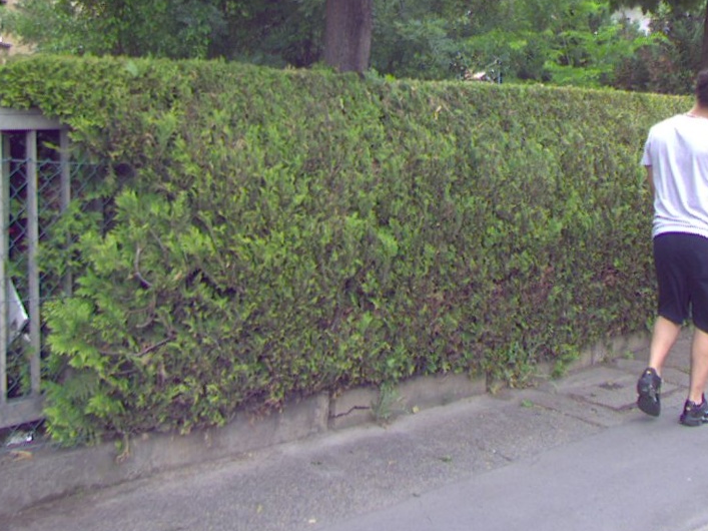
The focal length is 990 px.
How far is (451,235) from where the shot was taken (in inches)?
192

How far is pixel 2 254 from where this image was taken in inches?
138

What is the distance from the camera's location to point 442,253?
4.85m

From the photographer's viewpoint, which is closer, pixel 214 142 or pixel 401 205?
pixel 214 142

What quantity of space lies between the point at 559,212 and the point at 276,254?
2091 mm

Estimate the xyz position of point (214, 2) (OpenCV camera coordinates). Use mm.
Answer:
(-1962, -3565, 13649)

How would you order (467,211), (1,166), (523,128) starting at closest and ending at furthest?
(1,166) → (467,211) → (523,128)

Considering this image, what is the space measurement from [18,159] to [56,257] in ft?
1.21

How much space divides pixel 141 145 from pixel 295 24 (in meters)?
9.73

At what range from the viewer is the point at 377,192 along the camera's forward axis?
14.6 feet

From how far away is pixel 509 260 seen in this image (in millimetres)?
5282

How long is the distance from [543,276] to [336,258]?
1.63 meters

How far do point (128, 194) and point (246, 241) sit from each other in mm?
528

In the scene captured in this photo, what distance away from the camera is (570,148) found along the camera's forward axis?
556 centimetres

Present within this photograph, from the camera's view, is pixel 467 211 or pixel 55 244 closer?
pixel 55 244

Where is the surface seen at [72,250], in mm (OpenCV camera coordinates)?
(-1036, -47, 3608)

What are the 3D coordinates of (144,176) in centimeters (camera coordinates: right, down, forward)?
(-79, -32, 368)

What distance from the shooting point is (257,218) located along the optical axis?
3.94 m

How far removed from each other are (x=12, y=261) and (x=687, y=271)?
130 inches

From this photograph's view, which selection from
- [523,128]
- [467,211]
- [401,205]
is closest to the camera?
[401,205]

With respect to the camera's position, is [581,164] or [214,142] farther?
[581,164]

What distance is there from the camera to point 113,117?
3551 millimetres

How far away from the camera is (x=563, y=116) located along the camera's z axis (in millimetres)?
5625
